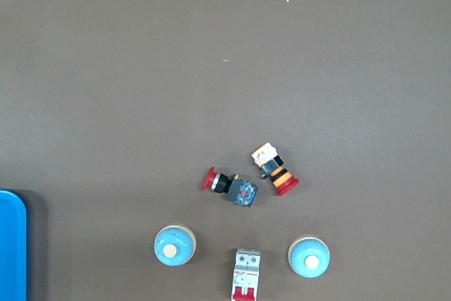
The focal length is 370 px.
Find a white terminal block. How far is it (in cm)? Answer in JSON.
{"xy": [245, 281], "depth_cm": 52.5}
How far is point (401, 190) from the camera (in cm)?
56.8
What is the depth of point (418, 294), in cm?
58.1
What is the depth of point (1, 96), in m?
0.577
